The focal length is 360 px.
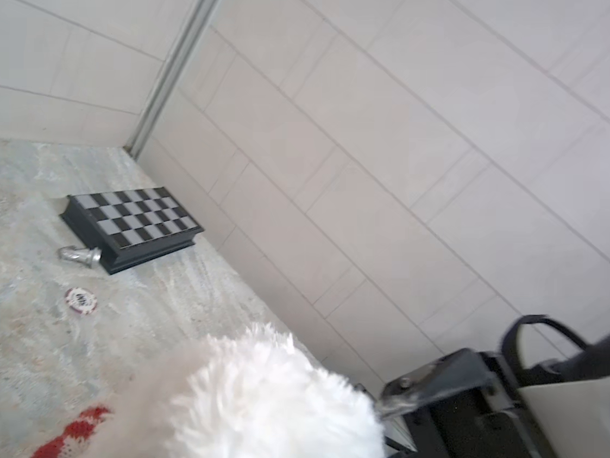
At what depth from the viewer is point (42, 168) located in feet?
1.784

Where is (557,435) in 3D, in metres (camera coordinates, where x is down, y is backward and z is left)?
(0.105, -0.221, -0.131)

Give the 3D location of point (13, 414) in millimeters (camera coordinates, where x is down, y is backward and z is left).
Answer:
(160, -273, 269)

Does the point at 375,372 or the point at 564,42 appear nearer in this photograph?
the point at 564,42

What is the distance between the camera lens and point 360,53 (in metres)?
0.725

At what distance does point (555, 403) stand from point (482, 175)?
529mm

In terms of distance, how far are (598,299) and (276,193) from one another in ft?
1.802

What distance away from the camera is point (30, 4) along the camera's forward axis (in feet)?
1.592

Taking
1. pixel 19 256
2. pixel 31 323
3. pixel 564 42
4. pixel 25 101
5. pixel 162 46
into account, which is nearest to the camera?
pixel 31 323

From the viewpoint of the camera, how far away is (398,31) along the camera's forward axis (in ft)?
2.323

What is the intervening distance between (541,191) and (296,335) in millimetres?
485

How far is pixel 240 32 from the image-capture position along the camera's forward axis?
2.529 feet

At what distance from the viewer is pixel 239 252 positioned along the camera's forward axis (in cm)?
83.2

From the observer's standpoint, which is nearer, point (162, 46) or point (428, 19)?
point (428, 19)

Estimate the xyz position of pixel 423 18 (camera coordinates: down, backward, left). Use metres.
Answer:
(-0.311, -0.697, -0.178)

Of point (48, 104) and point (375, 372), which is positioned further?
point (375, 372)

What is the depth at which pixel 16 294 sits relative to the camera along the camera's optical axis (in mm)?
357

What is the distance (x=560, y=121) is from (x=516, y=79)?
86 millimetres

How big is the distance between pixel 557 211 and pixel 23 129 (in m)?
0.891

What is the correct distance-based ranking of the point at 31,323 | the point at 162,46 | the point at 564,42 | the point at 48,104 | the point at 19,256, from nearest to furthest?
the point at 31,323 < the point at 19,256 < the point at 48,104 < the point at 564,42 < the point at 162,46

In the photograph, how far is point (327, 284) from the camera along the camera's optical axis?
2.590 feet

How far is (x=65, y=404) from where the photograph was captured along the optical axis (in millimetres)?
314

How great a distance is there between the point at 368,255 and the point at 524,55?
359 mm
